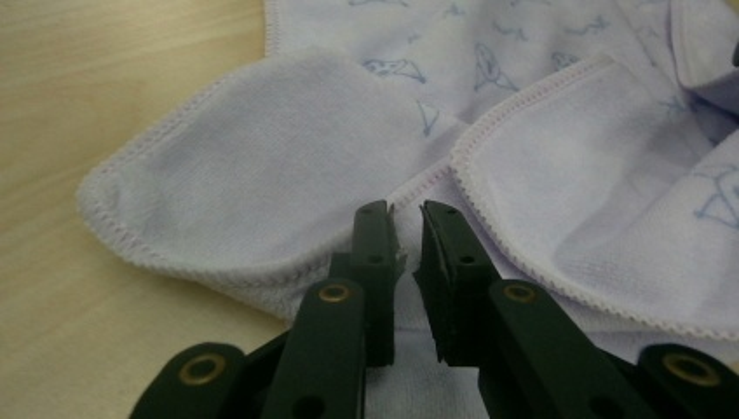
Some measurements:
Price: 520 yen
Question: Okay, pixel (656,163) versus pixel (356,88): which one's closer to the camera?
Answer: pixel (356,88)

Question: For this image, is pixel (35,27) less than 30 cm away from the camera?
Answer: Yep

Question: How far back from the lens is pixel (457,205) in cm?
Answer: 11

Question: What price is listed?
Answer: The listed price is 520 yen.

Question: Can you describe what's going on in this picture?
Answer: Two dark gripper jaws with brass-coloured rings reach in from the bottom of the view toward a crumpled, pale cloth. The cloth has stitched edges and small blue line drawings on part of it. It lies on a light wood-coloured surface.

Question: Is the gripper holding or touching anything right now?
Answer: The gripper's jaws are right at the pale fabric, but it isn't clear whether they are actually gripping it.

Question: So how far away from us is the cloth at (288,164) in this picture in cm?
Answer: 10

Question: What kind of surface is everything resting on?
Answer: It is a light, wood-coloured surface with a faint grain, probably a tabletop.

